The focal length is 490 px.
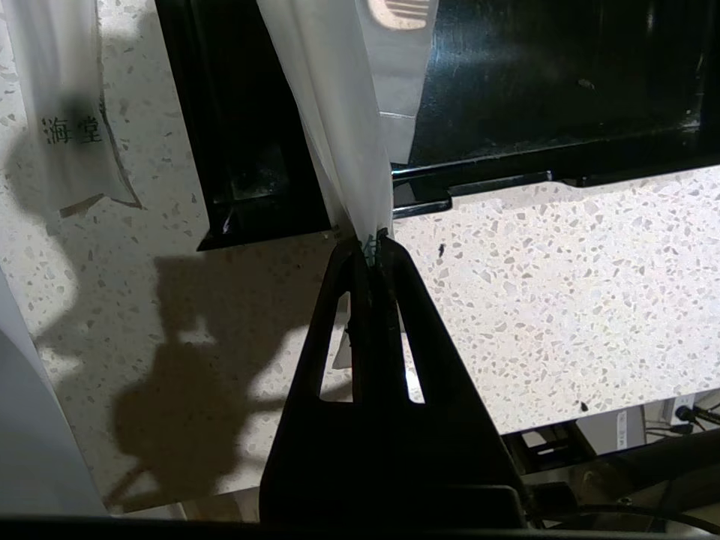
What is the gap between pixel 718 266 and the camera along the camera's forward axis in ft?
0.804

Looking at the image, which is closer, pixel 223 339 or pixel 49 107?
pixel 49 107

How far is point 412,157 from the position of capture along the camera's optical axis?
0.649 feet

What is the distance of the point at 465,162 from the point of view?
201 millimetres

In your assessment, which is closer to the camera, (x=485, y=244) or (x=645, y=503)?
(x=485, y=244)

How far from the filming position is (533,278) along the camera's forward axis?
23.4cm

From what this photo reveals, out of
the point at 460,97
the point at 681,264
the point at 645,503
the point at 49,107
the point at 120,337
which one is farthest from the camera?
the point at 645,503

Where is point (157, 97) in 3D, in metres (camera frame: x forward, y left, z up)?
(0.187, 0.080, 0.068)

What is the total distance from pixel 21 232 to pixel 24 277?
20mm

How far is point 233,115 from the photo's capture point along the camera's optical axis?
0.184 metres

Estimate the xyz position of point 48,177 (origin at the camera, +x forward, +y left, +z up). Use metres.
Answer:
(0.172, 0.116, 0.034)

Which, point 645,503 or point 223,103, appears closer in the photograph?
point 223,103

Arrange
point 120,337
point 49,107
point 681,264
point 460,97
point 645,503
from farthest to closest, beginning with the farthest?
point 645,503
point 681,264
point 120,337
point 460,97
point 49,107

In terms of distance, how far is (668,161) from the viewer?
0.566ft

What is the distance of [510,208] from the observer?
8.71 inches

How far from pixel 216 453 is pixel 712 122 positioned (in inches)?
10.48

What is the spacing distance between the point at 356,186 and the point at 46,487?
3.533 feet

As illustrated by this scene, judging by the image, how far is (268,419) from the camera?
0.787 feet

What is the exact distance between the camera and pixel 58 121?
0.537ft

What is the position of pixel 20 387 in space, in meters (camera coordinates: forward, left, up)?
(0.853, 0.631, -0.218)

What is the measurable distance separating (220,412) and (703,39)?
259 mm

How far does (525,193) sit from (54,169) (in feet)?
0.627

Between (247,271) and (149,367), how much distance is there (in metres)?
0.067
